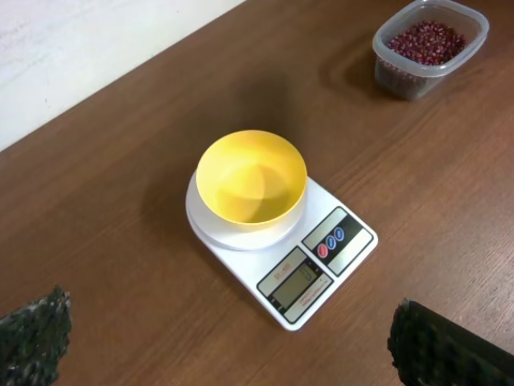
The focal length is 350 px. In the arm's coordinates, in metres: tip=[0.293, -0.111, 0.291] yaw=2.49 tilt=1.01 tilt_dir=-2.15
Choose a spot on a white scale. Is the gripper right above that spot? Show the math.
White scale: pixel (291, 262)
Going straight down, the gripper lands at: (263, 380)
Offset right in the image ~ 0.034 m
Offset up in the image ~ 0.117 m
Image right, in the arm's axes = (cos(yaw), sin(yaw)) = (cos(2.49), sin(2.49)) = (-0.795, 0.606)
Image up, in the arm's axes = (-sin(yaw), cos(yaw)) = (-0.606, -0.795)
Move = offset right * image right + offset up * image up = 0.034 * (-0.795, 0.606) + 0.117 * (-0.606, -0.795) = (-0.098, -0.072) m
New position = tip + move = (0.293, -0.111) + (-0.098, -0.072) = (0.195, -0.183) m
Length of the move = sqrt((-0.098)**2 + (-0.072)**2) = 0.122 m
Lined up (within 0.02 m)? 0.122 >= 0.02, so no
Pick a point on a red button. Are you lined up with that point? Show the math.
Red button: pixel (322, 250)
Going straight down, the gripper lands at: (263, 380)
Offset right in the image ~ 0.071 m
Offset up in the image ~ 0.131 m
Image right, in the arm's axes = (cos(yaw), sin(yaw)) = (cos(2.49), sin(2.49)) = (-0.795, 0.606)
Image up, in the arm's axes = (-sin(yaw), cos(yaw)) = (-0.606, -0.795)
Move = offset right * image right + offset up * image up = 0.071 * (-0.795, 0.606) + 0.131 * (-0.606, -0.795) = (-0.136, -0.061) m
New position = tip + move = (0.293, -0.111) + (-0.136, -0.061) = (0.157, -0.172) m
Length of the move = sqrt((-0.136)**2 + (-0.061)**2) = 0.149 m
Lined up (within 0.02 m)? 0.149 >= 0.02, so no
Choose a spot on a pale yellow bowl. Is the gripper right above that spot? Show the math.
Pale yellow bowl: pixel (251, 175)
Going straight down, the gripper lands at: (263, 380)
Offset right in the image ~ -0.008 m
Offset up in the image ~ 0.220 m
Image right, in the arm's axes = (cos(yaw), sin(yaw)) = (cos(2.49), sin(2.49)) = (-0.795, 0.606)
Image up, in the arm's axes = (-sin(yaw), cos(yaw)) = (-0.606, -0.795)
Move = offset right * image right + offset up * image up = -0.008 * (-0.795, 0.606) + 0.220 * (-0.606, -0.795) = (-0.127, -0.180) m
New position = tip + move = (0.293, -0.111) + (-0.127, -0.180) = (0.166, -0.291) m
Length of the move = sqrt((-0.127)**2 + (-0.180)**2) = 0.220 m
Lined up (within 0.02 m)? 0.220 >= 0.02, so no
